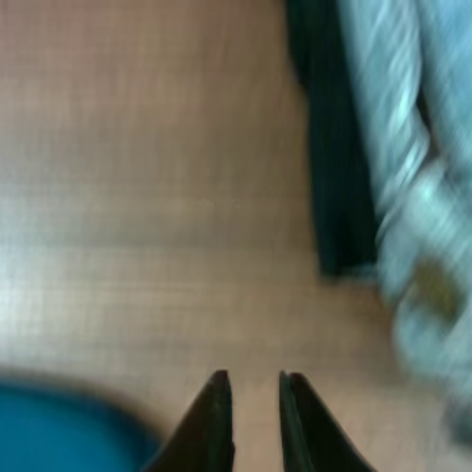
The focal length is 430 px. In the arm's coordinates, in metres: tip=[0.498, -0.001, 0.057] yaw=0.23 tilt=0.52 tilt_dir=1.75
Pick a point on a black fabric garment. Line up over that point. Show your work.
Black fabric garment: at (342, 205)
Where the gripper would land: (260, 343)
Gap right in the picture ≈ 0.027 m
Gap up in the picture ≈ 0.049 m
Picture right, in the arm's axes = (cos(yaw), sin(yaw)) = (cos(0.23), sin(0.23)) = (0.974, 0.228)
Picture up, in the arm's axes = (-sin(yaw), cos(yaw)) = (-0.228, 0.974)
Move = gap right * picture right + gap up * picture up = 0.027 * (0.974, 0.228) + 0.049 * (-0.228, 0.974) = (0.015, 0.054) m
Target = tip + move = (0.498, -0.001) + (0.015, 0.054) = (0.513, 0.053) m
Length of the move = sqrt(0.015^2 + 0.054^2) = 0.056 m
Lined up before the move (within 0.02 m)? 0.056 >= 0.02, so no
